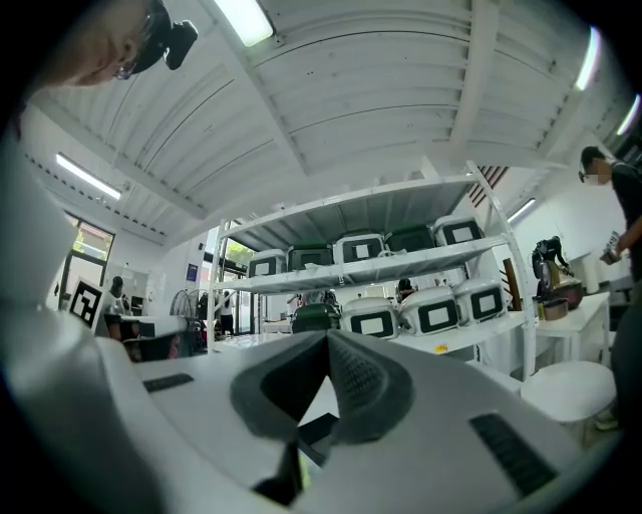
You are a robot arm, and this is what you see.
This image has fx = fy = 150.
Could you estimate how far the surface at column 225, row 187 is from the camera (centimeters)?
184.4

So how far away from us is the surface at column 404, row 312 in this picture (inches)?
31.0

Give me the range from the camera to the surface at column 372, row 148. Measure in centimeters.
153.1

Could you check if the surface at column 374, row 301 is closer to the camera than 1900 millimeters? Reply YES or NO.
YES

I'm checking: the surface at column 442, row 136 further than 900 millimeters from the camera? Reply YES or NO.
YES

